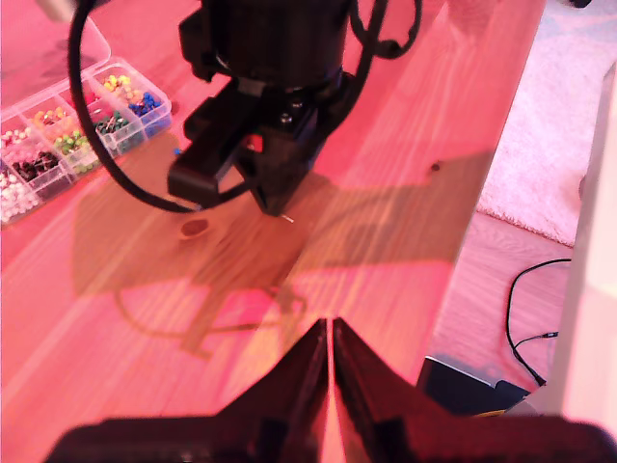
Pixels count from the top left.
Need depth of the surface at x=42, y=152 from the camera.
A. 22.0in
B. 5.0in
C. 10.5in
C.
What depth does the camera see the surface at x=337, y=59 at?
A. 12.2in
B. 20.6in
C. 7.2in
C.
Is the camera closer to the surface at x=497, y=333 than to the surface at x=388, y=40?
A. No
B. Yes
A.
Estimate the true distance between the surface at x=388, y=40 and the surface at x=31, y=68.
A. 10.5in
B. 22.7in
A.
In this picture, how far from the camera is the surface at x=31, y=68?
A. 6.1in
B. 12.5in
B.
